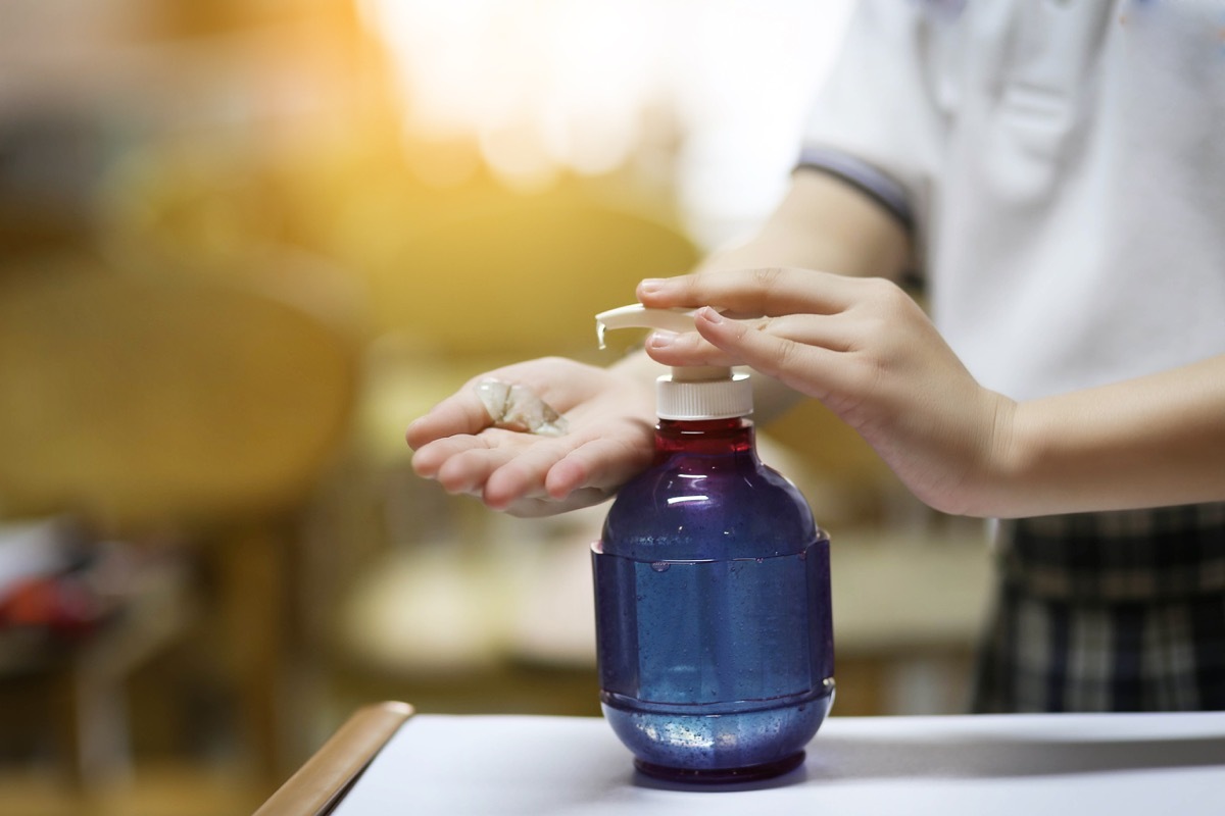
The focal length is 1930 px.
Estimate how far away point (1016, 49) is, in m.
0.914
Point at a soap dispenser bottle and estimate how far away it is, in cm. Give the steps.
Pixel: (709, 591)
Opposite edges: (684, 312), (728, 778)
Size in the image = √((728 - 684)² + (778 - 312)²) = 468 px
Real size ≈ 17.2 cm
Distance = focal length · real size / size in the image = 1930 · 17.2 / 468 = 70.9 cm
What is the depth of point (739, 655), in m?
0.698
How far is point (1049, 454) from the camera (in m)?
0.724
